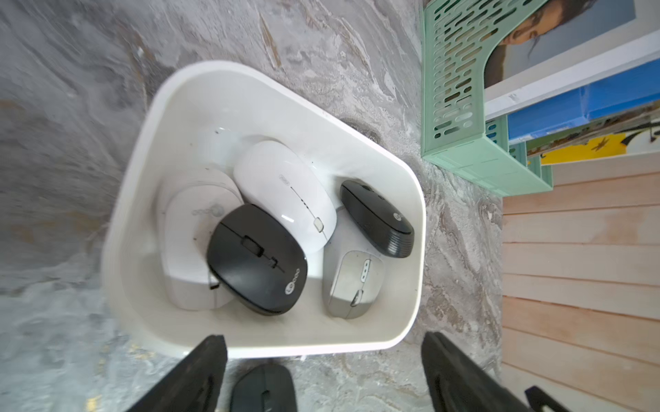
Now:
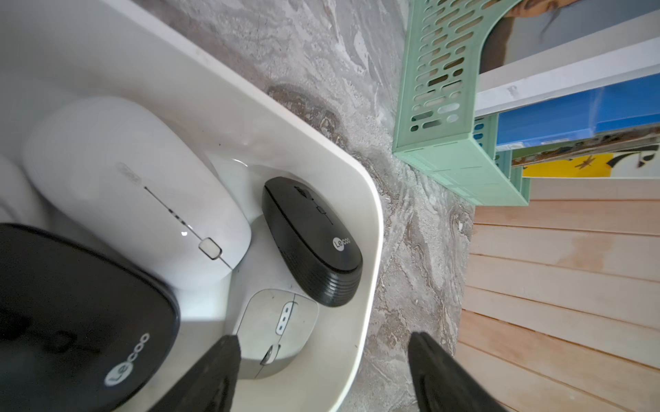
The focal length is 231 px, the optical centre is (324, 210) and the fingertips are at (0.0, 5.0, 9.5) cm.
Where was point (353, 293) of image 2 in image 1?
[410, 250]
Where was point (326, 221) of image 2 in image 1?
[386, 203]
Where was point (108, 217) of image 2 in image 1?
[274, 204]
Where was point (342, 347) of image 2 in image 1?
[405, 294]
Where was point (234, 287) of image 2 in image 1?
[327, 255]
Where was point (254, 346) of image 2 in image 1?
[347, 290]
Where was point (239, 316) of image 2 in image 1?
[337, 268]
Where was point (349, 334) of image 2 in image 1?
[409, 283]
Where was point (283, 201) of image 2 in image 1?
[356, 192]
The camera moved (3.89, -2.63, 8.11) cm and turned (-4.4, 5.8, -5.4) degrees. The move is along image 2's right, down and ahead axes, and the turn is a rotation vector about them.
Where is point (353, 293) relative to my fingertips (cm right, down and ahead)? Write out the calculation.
Match in image 1: (410, 250)
Lens distortion: small
Without the rotation = (410, 250) rotated by (4.4, -5.8, 5.4) degrees = (380, 237)
Shift in y = 237 - 293 = -56 px
Pixels from centre = 237 - 210 = 27 px
Depth = (focal length * move down - pixels from centre * move ahead) / shift = (231 * (-2.63) - 27 * 8.11) / (-56) = (-607.53 - 218.97) / (-56) = -826.5 / (-56) = 14.8 cm
Right of the camera ≈ 1.9 cm
Down from the camera ≈ 4.9 cm
From the fingertips = (right, down, depth) - fingertips = (1.9, 4.9, 14.8) - (0.0, 5.0, 9.5) = (1.9, -0.1, 5.3) cm
If I closed now, would that point be between the fingertips? no
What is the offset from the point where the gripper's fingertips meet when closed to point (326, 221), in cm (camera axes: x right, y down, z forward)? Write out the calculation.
Match in image 1: (386, 203)
Lens distortion: small
Without the rotation = (386, 203) rotated by (4.4, -5.8, 5.4) degrees = (363, 190)
Shift in x = 363 - 326 = 37 px
Pixels from centre = 363 - 324 = 39 px
Depth = (focal length * move right - pixels from centre * move ahead) / shift = (231 * 3.89 - 39 * 8.11) / 37 = (898.59 - 316.29) / 37 = 582.3 / 37 = 15.7 cm
Right of the camera = (x - centre x) * depth / focal length = (326 - 324) * 15.7 / 231 = 0.1 cm
Down from the camera = (y - centre y) * depth / focal length = (221 - 210) * 15.7 / 231 = 0.7 cm
From the fingertips = (right, down, depth) - fingertips = (0.1, 0.7, 15.7) - (0.0, 5.0, 9.5) = (0.1, -4.3, 6.2) cm
If I closed now, would that point be between the fingertips? no
